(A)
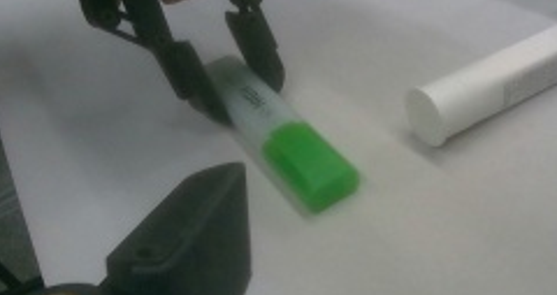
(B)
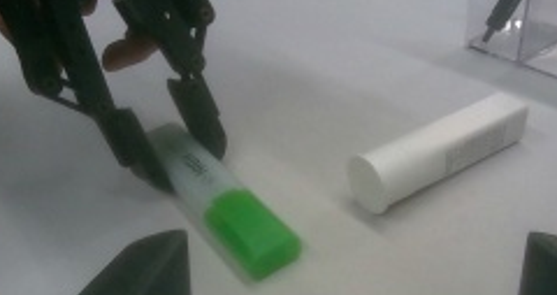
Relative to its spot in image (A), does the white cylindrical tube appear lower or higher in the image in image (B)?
Lower
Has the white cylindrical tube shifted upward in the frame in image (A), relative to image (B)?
Yes
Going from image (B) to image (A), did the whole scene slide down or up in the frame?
Up
